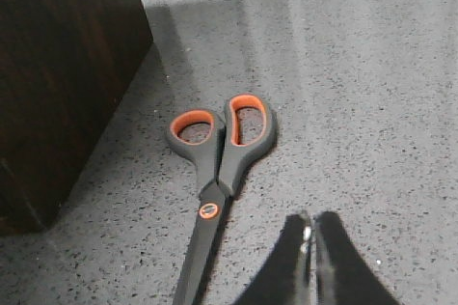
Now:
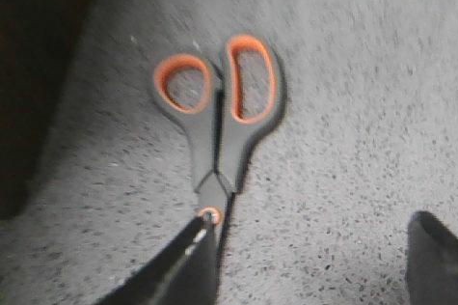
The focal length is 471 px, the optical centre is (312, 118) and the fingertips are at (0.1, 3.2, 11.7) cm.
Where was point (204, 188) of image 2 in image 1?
[205, 194]
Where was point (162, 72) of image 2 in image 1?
[176, 123]
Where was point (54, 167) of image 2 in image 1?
[82, 196]
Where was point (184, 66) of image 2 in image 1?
[194, 119]
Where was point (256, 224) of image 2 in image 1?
[251, 218]
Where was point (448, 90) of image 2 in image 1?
[414, 117]
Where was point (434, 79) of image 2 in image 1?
[401, 112]
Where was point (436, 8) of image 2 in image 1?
[400, 69]
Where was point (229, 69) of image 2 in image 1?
[230, 114]
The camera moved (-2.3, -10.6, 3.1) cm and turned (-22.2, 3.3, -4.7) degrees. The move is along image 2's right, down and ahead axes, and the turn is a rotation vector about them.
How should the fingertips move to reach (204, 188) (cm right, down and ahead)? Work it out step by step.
Same point in image 1: (205, 194)
Lens distortion: small
With the camera's turn undone = (205, 194) rotated by (22.2, -3.3, 4.7) degrees = (175, -2)
Parallax in y = -2 - 188 = -190 px
Pixels from centre = -2 - 118 = -120 px
Depth = (focal length × move down - pixels from centre × move ahead) / parallax = (471 × (-10.6) - (-120) × 3.1) / (-190) = (-4992.6 - (-372)) / (-190) = -4620.6 / (-190) = 24.3 cm
Right of the camera = (x - centre x) × depth / focal length = (204 - 312) × 24.3 / 471 = -5.6 cm
Down from the camera = (y - centre y) × depth / focal length = (188 - 118) × 24.3 / 471 = 3.6 cm
Offset = (right, down, depth) - fingertips = (-5.6, 3.6, 24.3) - (0.1, 3.2, 11.7) = (-5.7, 0.4, 12.6) cm
Would the fingertips close on that exact spot? no
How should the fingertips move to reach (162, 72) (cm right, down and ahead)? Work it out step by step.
Same point in image 1: (176, 123)
Lens distortion: small
With the camera's turn undone = (176, 123) rotated by (22.2, -3.3, 4.7) degrees = (141, -84)
Parallax in y = -84 - 72 = -156 px
Pixels from centre = -84 - 118 = -202 px
Depth = (focal length × move down - pixels from centre × move ahead) / parallax = (471 × (-10.6) - (-202) × 3.1) / (-156) = (-4992.6 - (-626.2)) / (-156) = -4366.4 / (-156) = 28.0 cm
Right of the camera = (x - centre x) × depth / focal length = (162 - 312) × 28.0 / 471 = -8.9 cm
Down from the camera = (y - centre y) × depth / focal length = (72 - 118) × 28.0 / 471 = -2.7 cm
Offset = (right, down, depth) - fingertips = (-8.9, -2.7, 28.0) - (0.1, 3.2, 11.7) = (-9.0, -5.9, 16.3) cm
Would the fingertips close on that exact spot? no
